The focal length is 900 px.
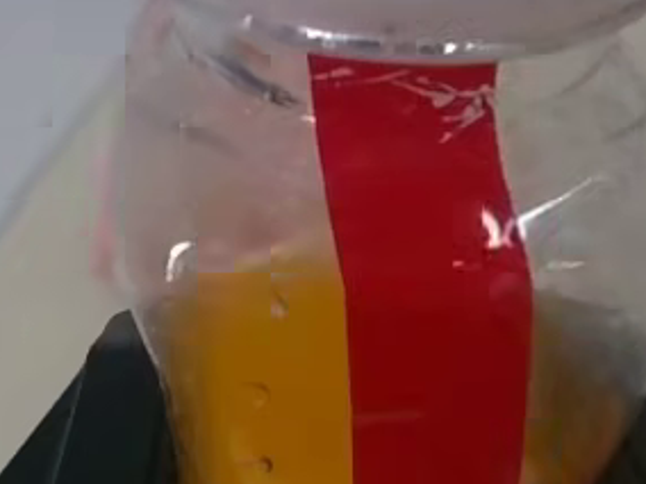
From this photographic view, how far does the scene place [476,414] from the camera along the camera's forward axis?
6.4cm

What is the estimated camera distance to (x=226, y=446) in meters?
0.066

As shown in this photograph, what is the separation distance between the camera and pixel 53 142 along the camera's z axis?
554mm

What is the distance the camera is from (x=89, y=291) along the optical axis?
0.419 metres

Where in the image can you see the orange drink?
(271, 464)

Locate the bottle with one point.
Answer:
(406, 257)

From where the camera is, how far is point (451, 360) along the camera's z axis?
0.065 metres

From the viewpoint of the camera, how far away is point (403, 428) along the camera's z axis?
6.4cm

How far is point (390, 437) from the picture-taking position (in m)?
0.064
